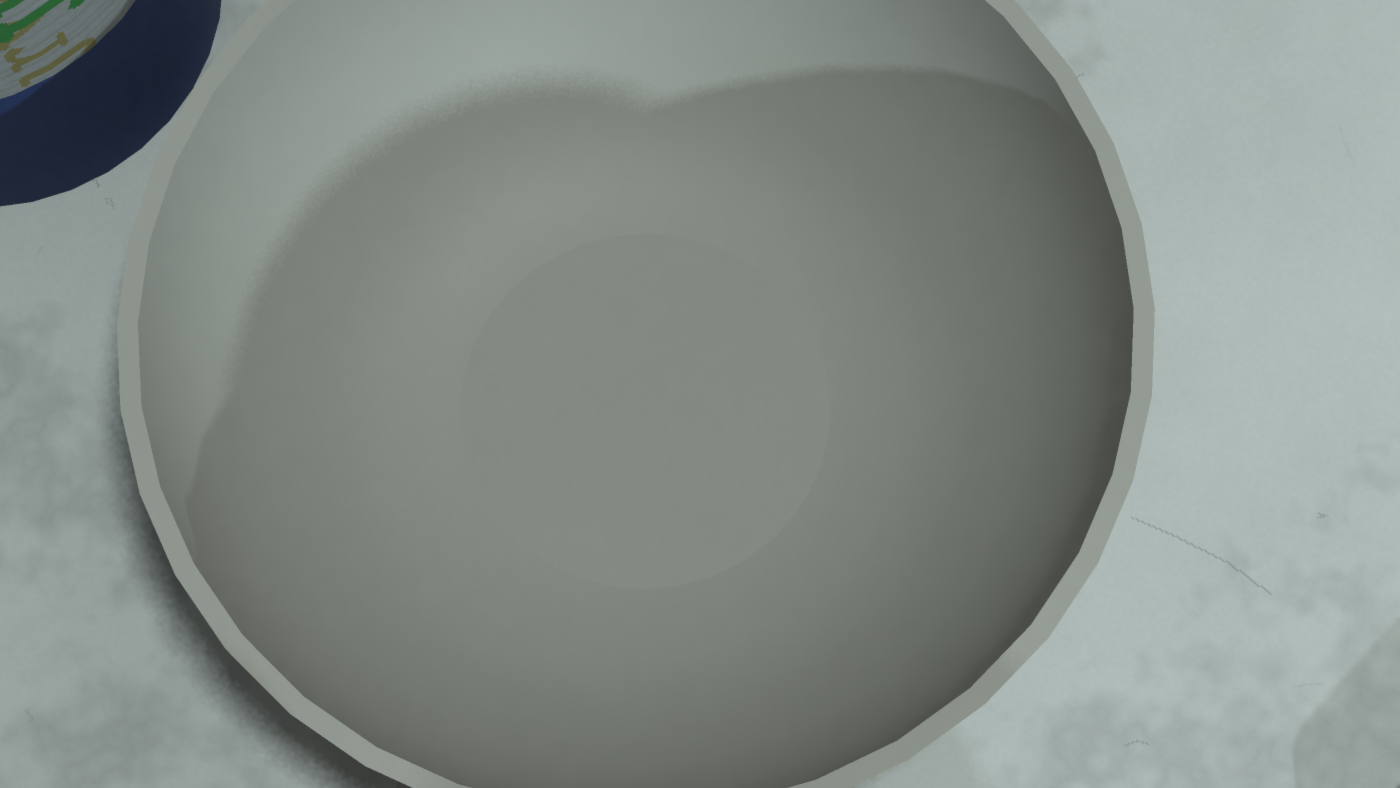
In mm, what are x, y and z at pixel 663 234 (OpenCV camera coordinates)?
(-6, -26, 466)

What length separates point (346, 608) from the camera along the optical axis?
0.435 m

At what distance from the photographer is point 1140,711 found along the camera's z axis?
1.466 feet

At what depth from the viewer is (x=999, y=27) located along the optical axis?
1.411ft

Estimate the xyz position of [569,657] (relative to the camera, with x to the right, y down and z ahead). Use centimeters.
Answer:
(-2.0, 4.0, 44.4)

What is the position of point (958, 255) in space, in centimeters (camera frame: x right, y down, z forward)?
(4.0, -2.2, 45.3)

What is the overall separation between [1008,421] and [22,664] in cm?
15.7

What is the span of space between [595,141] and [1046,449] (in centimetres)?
9.1

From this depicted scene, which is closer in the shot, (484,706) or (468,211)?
(484,706)

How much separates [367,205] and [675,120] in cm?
5.1

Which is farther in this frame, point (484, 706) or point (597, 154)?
point (597, 154)

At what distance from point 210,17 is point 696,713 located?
14.2cm

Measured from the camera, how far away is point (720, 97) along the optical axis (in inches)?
18.28

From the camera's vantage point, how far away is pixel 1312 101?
0.476 m

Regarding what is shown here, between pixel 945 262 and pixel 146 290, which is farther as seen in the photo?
pixel 945 262

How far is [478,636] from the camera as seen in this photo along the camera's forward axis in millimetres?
443

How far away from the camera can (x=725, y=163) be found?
46.7cm

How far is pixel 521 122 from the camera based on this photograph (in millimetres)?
464

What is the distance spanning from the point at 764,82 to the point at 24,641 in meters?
0.146

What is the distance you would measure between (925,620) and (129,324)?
0.409ft

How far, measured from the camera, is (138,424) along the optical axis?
41.1cm
